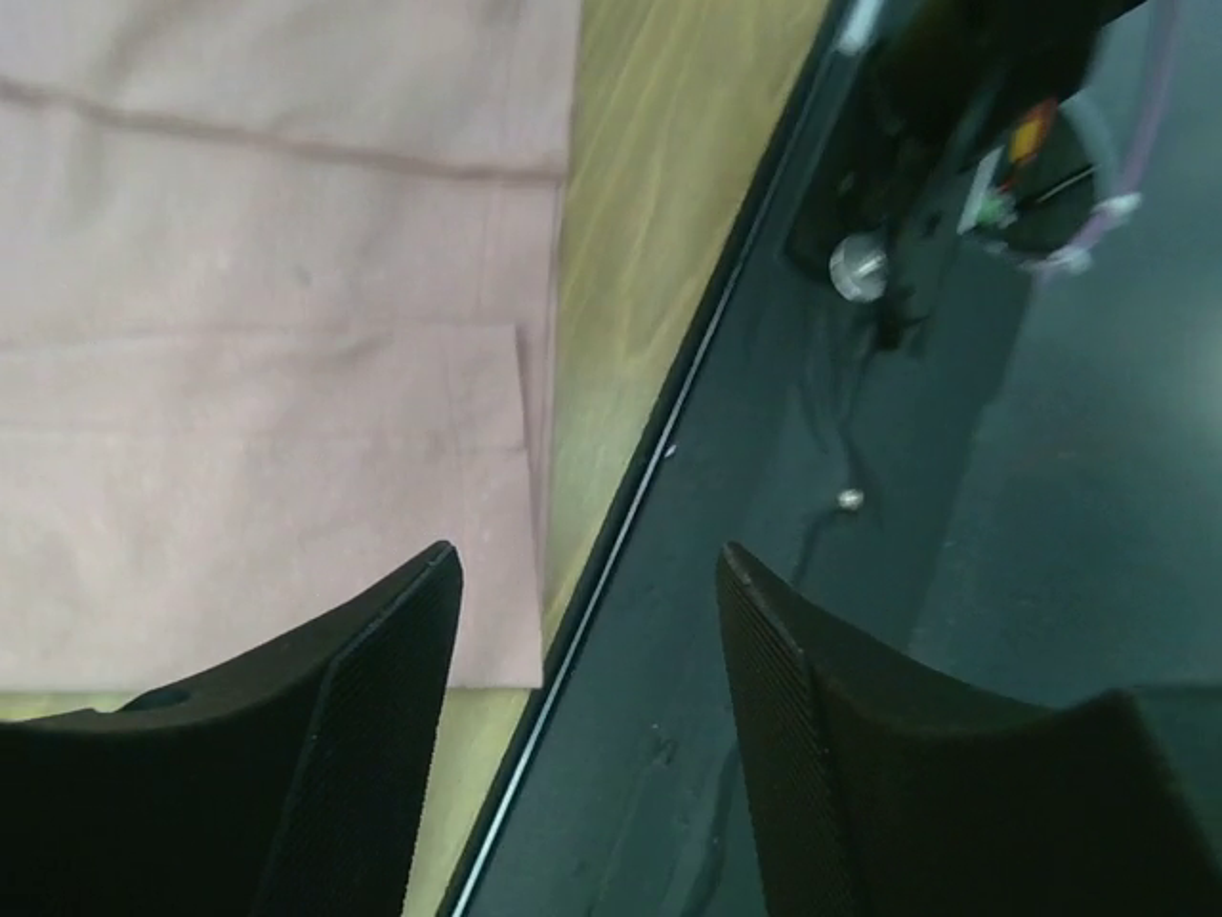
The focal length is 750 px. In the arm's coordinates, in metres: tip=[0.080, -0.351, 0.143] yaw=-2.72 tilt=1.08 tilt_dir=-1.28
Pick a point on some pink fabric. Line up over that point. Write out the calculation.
Pink fabric: at (277, 291)
Spot straight below the gripper: (517, 585)
Gap right in the image ≈ -0.088 m
Gap up in the image ≈ 0.103 m
Image right, in the arm's axes = (cos(yaw), sin(yaw)) = (cos(-2.72), sin(-2.72)) = (-0.912, -0.409)
Image up, in the arm's axes = (-sin(yaw), cos(yaw)) = (0.409, -0.912)
Move = gap right * image right + gap up * image up = -0.088 * (-0.912, -0.409) + 0.103 * (0.409, -0.912) = (0.122, -0.058) m
Goal = tip + move = (0.080, -0.351) + (0.122, -0.058) = (0.202, -0.409) m
Distance to move = sqrt(0.122^2 + (-0.058)^2) = 0.135 m
Lined up before the move (within 0.02 m)? 0.135 >= 0.02, so no
